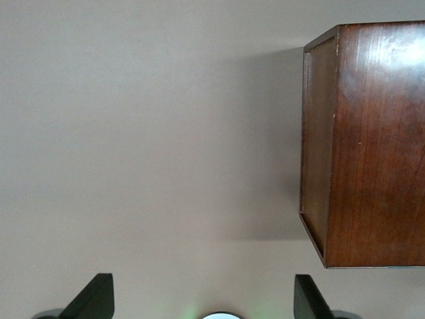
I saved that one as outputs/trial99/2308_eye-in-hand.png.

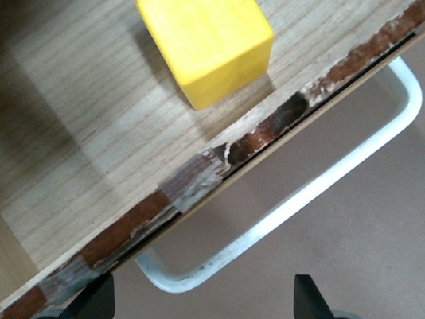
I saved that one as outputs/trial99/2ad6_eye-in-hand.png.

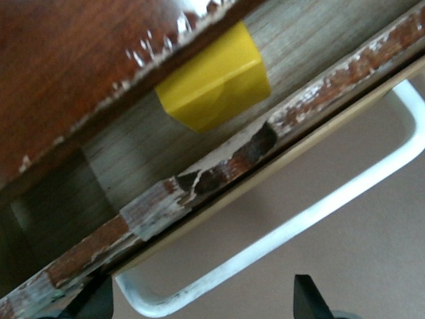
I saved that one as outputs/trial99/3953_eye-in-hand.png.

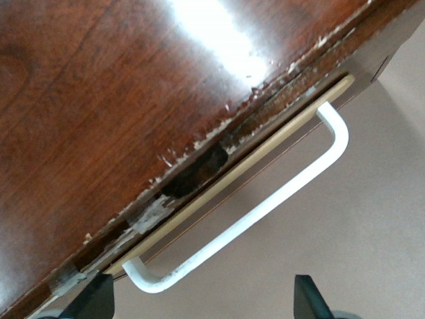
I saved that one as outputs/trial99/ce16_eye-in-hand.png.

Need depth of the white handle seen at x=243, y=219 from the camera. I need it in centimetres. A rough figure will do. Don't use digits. seventeen centimetres
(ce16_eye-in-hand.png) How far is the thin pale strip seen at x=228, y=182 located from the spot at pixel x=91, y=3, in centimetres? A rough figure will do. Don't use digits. twelve centimetres
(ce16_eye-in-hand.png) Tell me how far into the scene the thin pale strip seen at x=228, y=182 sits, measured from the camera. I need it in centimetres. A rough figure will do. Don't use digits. eighteen centimetres
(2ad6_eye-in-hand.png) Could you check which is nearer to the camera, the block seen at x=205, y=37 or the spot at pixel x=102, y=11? the block seen at x=205, y=37
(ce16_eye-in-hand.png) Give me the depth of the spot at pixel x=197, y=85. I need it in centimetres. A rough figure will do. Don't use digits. fourteen centimetres
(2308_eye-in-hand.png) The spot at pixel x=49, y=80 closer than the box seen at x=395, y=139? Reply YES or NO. NO
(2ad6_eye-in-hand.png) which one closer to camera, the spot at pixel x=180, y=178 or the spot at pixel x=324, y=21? the spot at pixel x=180, y=178
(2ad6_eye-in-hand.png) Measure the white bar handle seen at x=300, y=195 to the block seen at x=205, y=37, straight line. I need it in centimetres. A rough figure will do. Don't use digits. eleven centimetres
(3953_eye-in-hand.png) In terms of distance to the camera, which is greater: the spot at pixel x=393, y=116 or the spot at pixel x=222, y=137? the spot at pixel x=393, y=116
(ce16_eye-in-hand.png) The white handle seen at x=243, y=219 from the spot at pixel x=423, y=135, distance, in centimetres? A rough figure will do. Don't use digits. twenty-four centimetres
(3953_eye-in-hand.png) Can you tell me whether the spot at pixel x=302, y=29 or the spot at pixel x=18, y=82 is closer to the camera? the spot at pixel x=18, y=82
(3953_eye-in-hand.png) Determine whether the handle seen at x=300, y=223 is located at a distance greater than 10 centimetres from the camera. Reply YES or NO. YES
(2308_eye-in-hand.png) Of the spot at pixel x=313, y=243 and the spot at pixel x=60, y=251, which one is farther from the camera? the spot at pixel x=60, y=251
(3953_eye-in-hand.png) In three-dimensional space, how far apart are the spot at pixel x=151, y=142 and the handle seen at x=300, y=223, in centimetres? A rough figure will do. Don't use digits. nine centimetres
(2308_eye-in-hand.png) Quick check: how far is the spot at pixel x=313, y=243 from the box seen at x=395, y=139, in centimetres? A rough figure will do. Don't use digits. twenty-two centimetres
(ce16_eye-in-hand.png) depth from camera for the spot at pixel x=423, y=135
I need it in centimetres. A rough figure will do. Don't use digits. thirty centimetres
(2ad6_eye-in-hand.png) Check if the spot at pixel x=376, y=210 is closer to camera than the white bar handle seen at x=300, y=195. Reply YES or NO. NO
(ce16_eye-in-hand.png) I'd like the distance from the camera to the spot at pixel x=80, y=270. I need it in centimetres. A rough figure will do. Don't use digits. sixteen centimetres
